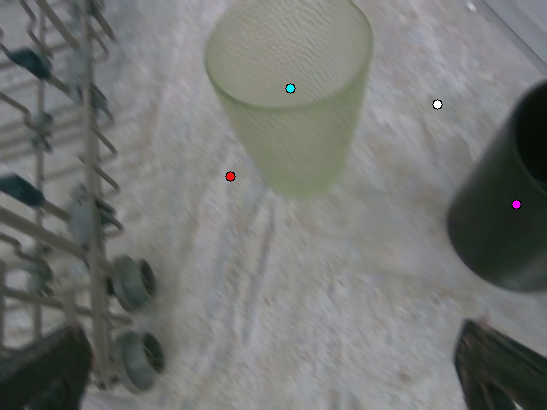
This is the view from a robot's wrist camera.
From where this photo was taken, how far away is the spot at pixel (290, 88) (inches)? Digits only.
9.3
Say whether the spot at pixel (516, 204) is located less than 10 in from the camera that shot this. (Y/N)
Y
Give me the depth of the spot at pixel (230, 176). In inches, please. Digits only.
11.1
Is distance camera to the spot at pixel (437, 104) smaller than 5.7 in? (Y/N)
N
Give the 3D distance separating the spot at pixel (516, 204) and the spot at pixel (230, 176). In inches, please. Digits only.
7.2
